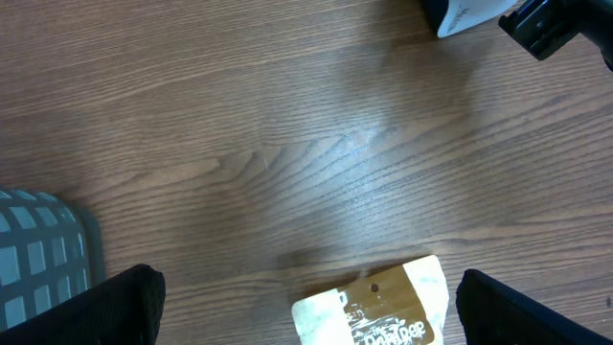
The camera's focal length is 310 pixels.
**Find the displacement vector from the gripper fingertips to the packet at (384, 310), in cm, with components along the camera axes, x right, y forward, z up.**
(6.8, 17.5, -8.6)

